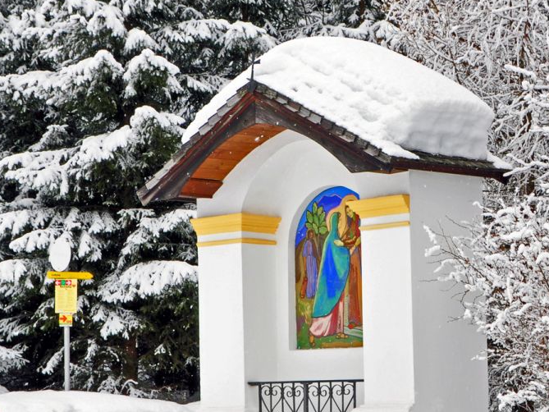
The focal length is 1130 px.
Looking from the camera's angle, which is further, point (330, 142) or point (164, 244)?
point (164, 244)

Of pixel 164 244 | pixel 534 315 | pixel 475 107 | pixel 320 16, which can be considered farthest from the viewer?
pixel 320 16

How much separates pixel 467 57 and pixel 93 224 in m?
7.45

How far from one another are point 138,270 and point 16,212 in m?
2.61

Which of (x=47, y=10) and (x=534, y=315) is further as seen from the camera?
(x=47, y=10)

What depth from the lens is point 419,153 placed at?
12.0 m

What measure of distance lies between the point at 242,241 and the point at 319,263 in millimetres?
949

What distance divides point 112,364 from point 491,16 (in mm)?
9490

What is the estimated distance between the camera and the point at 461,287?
12245mm

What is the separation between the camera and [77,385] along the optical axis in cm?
2112

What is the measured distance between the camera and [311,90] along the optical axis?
12464 mm

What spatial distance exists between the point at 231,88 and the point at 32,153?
907 cm

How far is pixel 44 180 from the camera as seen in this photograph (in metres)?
20.2

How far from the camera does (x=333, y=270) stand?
43.4ft

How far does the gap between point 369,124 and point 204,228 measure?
8.88 feet

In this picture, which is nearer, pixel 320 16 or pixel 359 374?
pixel 359 374

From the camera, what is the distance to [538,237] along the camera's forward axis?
34.9 feet

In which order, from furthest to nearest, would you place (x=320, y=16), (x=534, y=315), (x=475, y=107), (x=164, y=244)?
(x=320, y=16) > (x=164, y=244) > (x=475, y=107) > (x=534, y=315)

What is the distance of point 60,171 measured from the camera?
2021cm

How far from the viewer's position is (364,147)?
37.7 ft

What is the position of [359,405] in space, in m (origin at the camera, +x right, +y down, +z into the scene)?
(0.97, 2.26, 12.78)

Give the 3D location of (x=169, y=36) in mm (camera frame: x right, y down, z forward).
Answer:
(-1915, -3093, 21008)

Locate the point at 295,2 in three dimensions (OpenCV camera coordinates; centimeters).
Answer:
(45, -427, 2402)
